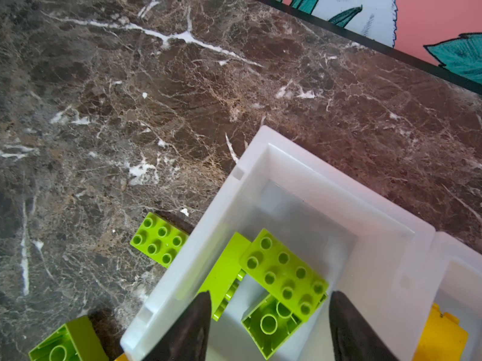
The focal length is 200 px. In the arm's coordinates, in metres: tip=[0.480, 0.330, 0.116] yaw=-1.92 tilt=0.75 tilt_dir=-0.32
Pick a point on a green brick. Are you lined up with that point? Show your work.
Green brick: at (281, 272)
Where the gripper would land if lowered vertically: (268, 284)
Error right in the image ≈ 0.009 m
Error up in the image ≈ 0.008 m
Image right, in the arm's axes = (cos(yaw), sin(yaw)) = (cos(-1.92), sin(-1.92)) = (-0.342, -0.940)
Image up, in the arm's axes = (-sin(yaw), cos(yaw)) = (0.940, -0.342)
Move = error right * image right + error up * image up = 0.009 * (-0.342, -0.940) + 0.008 * (0.940, -0.342) = (0.004, -0.011) m
New position = tip + move = (0.480, 0.330) + (0.004, -0.011) = (0.484, 0.319) m
Length of the move = sqrt(0.004^2 + (-0.011)^2) = 0.012 m
Lined up (within 0.02 m)? 0.012 < 0.02, so yes
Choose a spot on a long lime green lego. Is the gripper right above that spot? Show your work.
Long lime green lego: at (159, 239)
Where the gripper would land if lowered vertically: (268, 284)
Error right in the image ≈ -0.100 m
Error up in the image ≈ 0.030 m
Image right, in the arm's axes = (cos(yaw), sin(yaw)) = (cos(-1.92), sin(-1.92)) = (-0.342, -0.940)
Image up, in the arm's axes = (-sin(yaw), cos(yaw)) = (0.940, -0.342)
Move = error right * image right + error up * image up = -0.100 * (-0.342, -0.940) + 0.030 * (0.940, -0.342) = (0.062, 0.084) m
New position = tip + move = (0.480, 0.330) + (0.062, 0.084) = (0.542, 0.414) m
Length of the move = sqrt(0.062^2 + 0.084^2) = 0.104 m
Lined up (within 0.02 m)? 0.104 >= 0.02, so no
